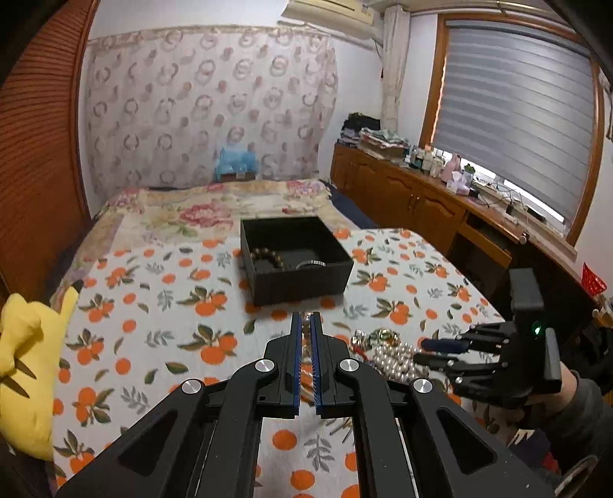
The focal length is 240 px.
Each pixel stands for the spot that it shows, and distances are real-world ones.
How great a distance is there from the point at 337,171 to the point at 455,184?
1.287m

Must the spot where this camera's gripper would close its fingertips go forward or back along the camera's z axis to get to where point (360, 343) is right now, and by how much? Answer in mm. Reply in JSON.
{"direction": "forward", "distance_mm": 129}

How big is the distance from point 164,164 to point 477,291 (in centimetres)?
220.0

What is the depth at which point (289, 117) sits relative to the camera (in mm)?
1855

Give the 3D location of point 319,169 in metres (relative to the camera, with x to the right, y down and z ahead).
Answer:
(0.139, -0.944, 2.316)

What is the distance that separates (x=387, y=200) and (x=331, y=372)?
182.3 cm

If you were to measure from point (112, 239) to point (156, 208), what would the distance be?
387 millimetres

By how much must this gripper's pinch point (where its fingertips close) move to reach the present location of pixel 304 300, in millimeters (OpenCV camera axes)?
(-2, 17, 179)

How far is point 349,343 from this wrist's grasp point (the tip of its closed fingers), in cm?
15.5

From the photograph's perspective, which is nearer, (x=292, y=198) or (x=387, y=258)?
(x=387, y=258)

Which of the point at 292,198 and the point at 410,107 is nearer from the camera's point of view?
the point at 292,198

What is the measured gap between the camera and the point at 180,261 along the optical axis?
0.329 metres

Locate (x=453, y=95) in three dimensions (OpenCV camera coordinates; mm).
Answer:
(1225, -1374, 1308)

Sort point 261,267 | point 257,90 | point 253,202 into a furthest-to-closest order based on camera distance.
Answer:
point 257,90 > point 253,202 > point 261,267

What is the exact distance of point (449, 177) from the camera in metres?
1.353

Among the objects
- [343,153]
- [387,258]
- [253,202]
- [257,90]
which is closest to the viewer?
[387,258]

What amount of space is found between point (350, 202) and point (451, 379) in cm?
132.2

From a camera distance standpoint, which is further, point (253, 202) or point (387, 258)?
point (253, 202)

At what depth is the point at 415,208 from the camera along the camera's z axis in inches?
58.06

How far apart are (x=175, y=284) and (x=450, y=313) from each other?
418 millimetres

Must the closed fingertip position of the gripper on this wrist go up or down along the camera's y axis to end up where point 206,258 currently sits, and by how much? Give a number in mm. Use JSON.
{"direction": "up", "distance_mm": 38}

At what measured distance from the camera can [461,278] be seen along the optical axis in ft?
1.330

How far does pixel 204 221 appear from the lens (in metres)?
1.004

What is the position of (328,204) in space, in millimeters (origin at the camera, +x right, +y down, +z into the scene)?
(130, -329, 1350)

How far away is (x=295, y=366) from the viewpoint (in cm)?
8.0

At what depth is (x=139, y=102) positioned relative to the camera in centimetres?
121.7

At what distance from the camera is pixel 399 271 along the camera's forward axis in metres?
0.393
